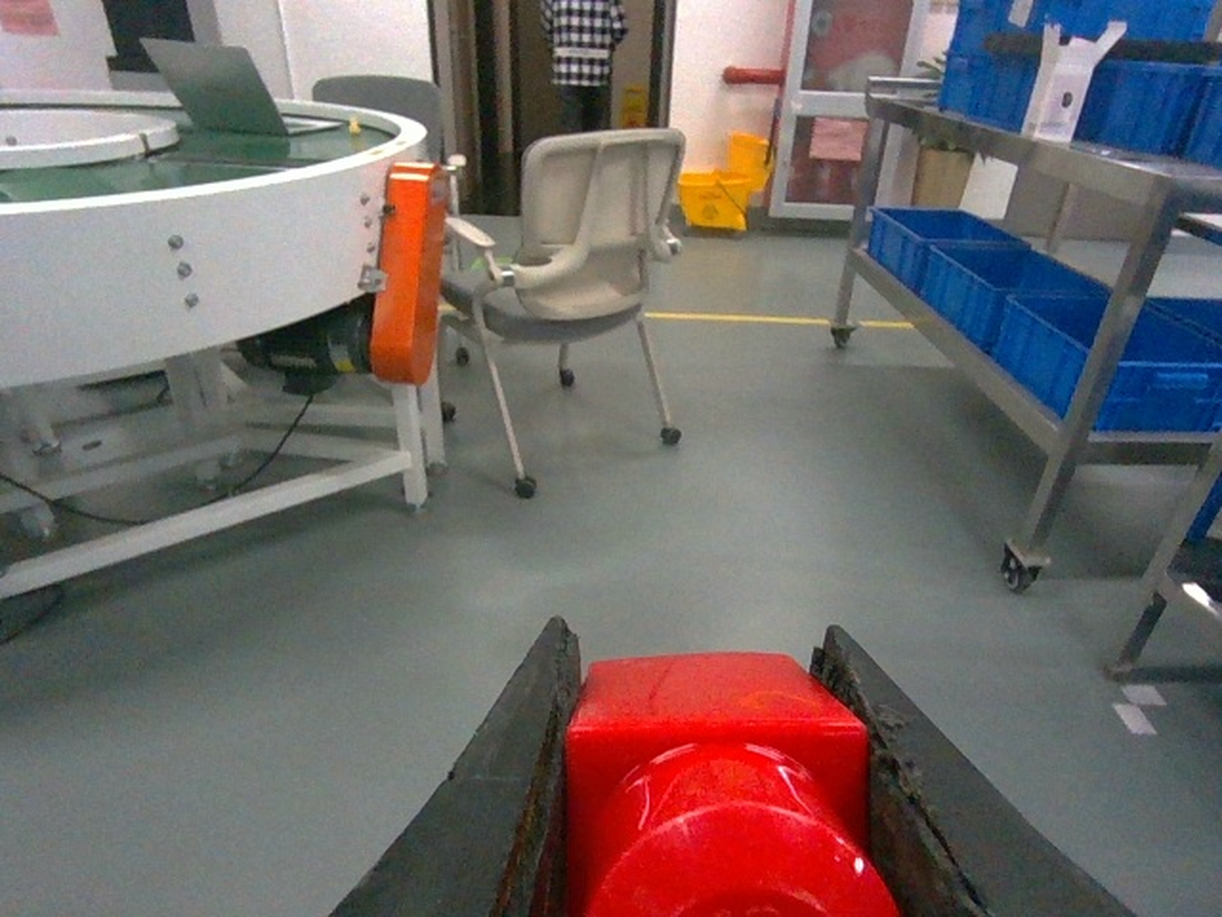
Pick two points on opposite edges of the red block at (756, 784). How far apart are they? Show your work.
Physical size ≈ 3.1 cm
Endpoints: (568, 784), (867, 784)
Size in the image = 867 - 568 = 299 px
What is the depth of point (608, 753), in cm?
7.8
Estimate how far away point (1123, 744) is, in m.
1.379
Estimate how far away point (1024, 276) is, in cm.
227.3
